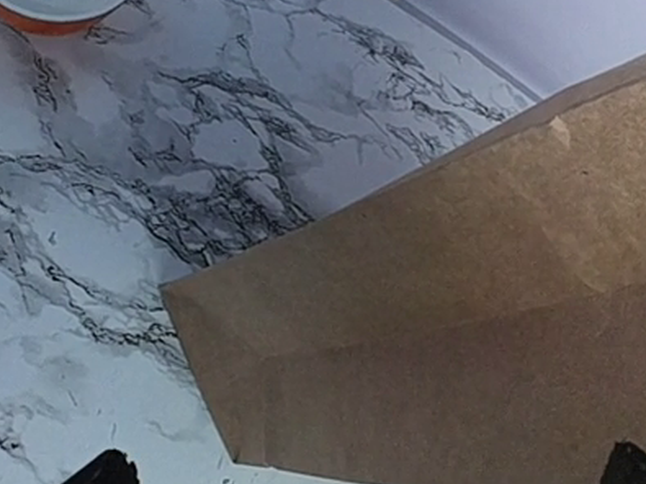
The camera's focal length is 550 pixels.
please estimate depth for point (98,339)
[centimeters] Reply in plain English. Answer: Maybe 30.2 centimeters.
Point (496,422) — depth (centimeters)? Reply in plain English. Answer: Somewhere near 16.6 centimeters.
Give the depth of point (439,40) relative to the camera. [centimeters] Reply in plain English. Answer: That's 56.1 centimeters.
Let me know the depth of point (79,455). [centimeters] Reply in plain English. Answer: Depth: 27.7 centimeters.
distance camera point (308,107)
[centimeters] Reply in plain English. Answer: Around 43.5 centimeters.
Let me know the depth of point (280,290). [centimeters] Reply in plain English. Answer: Roughly 24.0 centimeters.
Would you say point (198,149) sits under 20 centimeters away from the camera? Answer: nope
